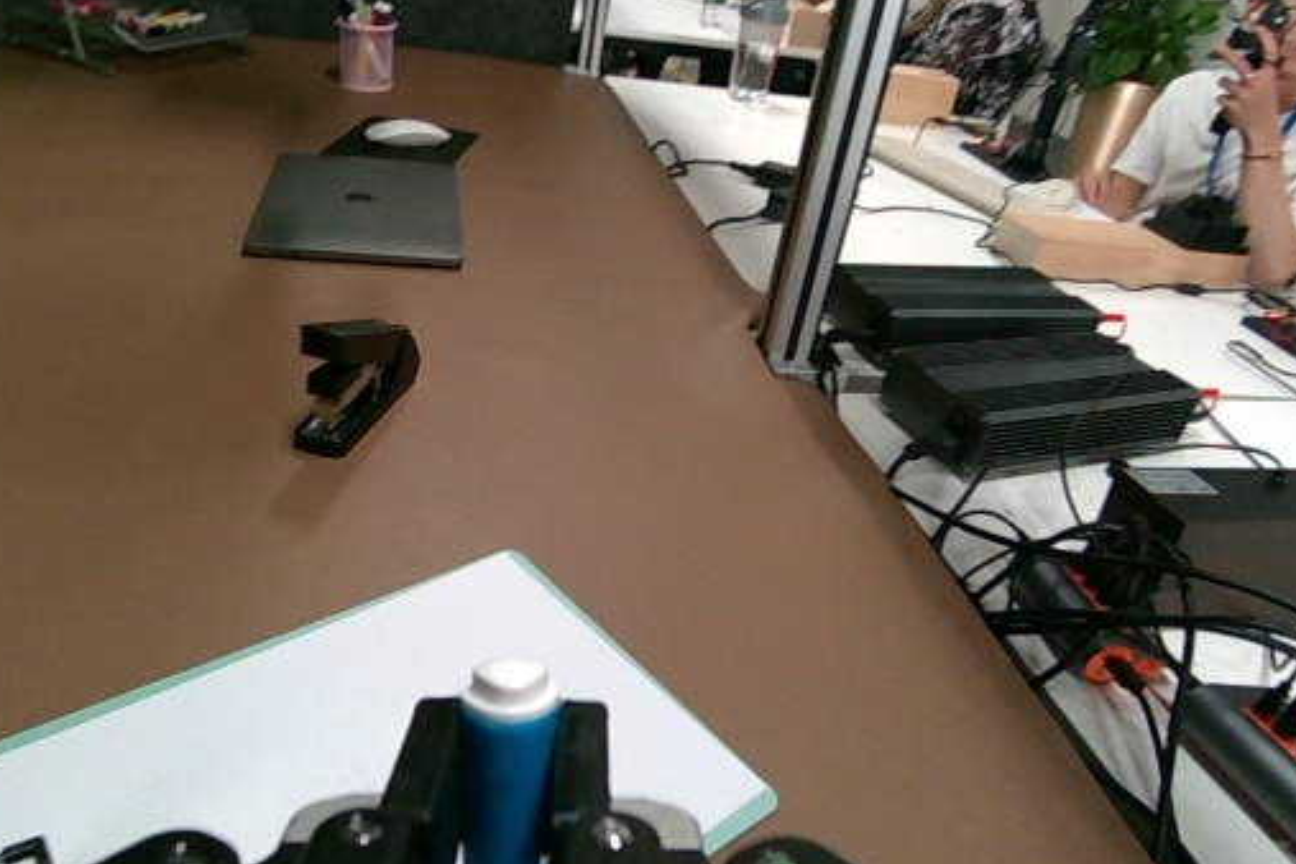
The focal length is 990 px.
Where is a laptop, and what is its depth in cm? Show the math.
Location: (328, 208)
Edge pixels: (259, 204), (458, 215)
Apparent size = sqrt((458 - 259)^2 + (215 - 204)^2) = 199 px
Physical size: about 20.8 cm
Depth = focal length * physical size / apparent size = 990 * 20.8 / 199 = 103.5 cm
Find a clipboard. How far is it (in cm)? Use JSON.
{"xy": [277, 727], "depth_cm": 46.5}
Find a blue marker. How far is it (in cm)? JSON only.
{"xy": [509, 701], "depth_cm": 14.2}
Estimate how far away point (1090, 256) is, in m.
1.217
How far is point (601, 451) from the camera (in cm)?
71.9
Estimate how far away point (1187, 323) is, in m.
1.143
